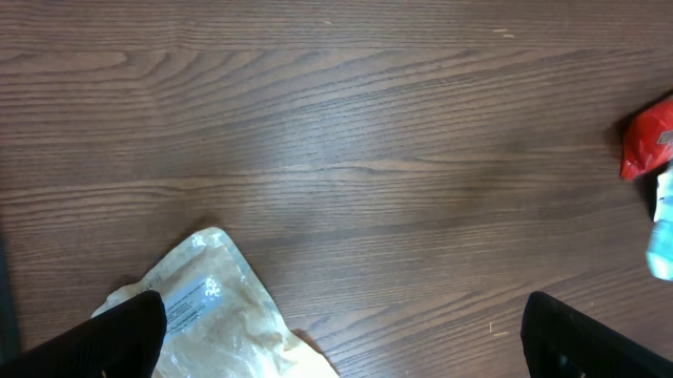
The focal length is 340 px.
Compute the depth of the point at <204, 135> in camera coordinates. Report lengths in meters. 0.340 m
Find the distance between the table seen at <337, 125> and the camera. Report lengths in meters. 0.367 m
what's the real distance the table seen at <337, 125> to the point at <204, 135>
Report lengths in meters. 0.136 m
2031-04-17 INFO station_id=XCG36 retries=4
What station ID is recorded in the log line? The recorded station ID is XCG36.
Between the point at <33, 231> and the point at <461, 128>, how much farther out is the latter? Report lengths in meters. 0.084 m
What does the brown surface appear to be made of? Wood, or a wood-grain material
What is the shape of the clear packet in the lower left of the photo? The packet appears roughly rectangular, with part of it cut off by the bottom edge of the photo.
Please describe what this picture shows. The picture shows a brown wood-grain surface with a clear, crinkled packet at the lower left, a red item and a white and light blue item at the right edge, and black gripper parts in the two lower corners.
